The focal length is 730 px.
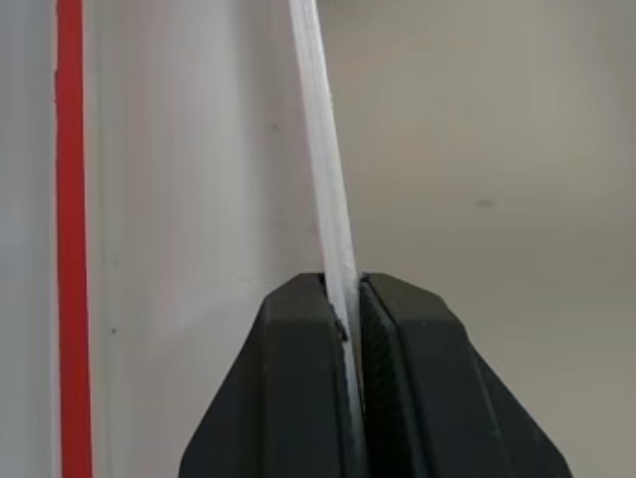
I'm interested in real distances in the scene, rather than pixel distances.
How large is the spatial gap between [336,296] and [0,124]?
76 mm

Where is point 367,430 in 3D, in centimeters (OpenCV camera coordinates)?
(0.5, 2.1, 8.0)

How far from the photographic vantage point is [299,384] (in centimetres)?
6.9

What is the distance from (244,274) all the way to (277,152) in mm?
23

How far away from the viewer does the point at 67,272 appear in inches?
4.67

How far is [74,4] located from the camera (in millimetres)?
138

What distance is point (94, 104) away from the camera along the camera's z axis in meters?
0.131

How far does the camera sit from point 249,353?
7.6cm

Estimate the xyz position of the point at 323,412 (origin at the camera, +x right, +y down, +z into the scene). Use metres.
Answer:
(0.000, 0.016, 0.066)

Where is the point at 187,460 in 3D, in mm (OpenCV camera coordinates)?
(-12, 20, 65)

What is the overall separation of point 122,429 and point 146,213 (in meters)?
0.036

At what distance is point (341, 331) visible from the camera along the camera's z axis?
0.272ft

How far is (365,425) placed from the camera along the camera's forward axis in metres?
0.081

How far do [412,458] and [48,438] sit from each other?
6.7cm

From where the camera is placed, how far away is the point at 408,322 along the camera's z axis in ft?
0.250

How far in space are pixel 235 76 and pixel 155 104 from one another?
15 millimetres

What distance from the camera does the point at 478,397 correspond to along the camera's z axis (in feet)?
0.225
